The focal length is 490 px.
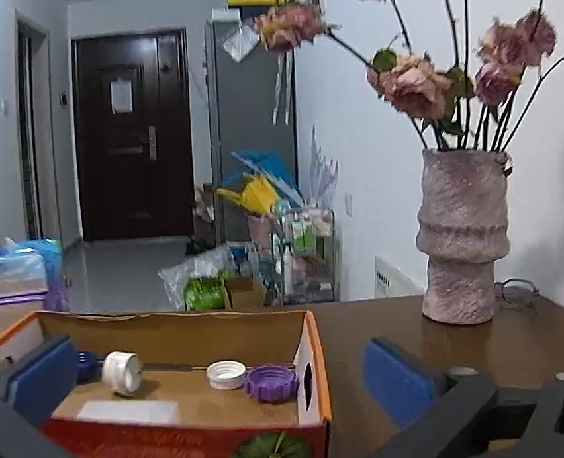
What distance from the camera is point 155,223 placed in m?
4.859

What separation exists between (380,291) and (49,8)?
13.016 ft

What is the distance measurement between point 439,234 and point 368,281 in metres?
1.178

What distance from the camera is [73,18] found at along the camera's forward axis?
14.212 feet

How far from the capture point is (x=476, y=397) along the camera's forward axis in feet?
0.275

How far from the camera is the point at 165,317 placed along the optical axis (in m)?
0.530

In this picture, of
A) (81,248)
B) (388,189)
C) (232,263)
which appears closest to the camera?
(388,189)

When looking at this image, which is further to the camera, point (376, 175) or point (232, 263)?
point (232, 263)

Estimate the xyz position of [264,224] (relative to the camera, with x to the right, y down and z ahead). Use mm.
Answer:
(-96, -23, 2714)

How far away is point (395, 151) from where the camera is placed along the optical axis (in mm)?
1452

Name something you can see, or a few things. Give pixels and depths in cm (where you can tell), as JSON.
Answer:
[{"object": "flat white plastic case", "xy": [128, 411]}, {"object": "white tape roll", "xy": [122, 371], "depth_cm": 46.0}, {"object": "purple lid", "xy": [272, 384], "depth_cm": 46.6}, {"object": "orange-edged cardboard box", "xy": [181, 451], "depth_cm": 31.3}]

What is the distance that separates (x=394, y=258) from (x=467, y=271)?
885 mm

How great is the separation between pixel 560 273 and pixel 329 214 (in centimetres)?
151.4

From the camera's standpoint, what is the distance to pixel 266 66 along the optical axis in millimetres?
3053

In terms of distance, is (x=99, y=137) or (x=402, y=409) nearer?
(x=402, y=409)

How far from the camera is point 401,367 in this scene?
114 millimetres

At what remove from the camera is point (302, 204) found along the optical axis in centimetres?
240.4

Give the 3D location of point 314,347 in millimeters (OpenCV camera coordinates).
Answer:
(31, 109, 445)
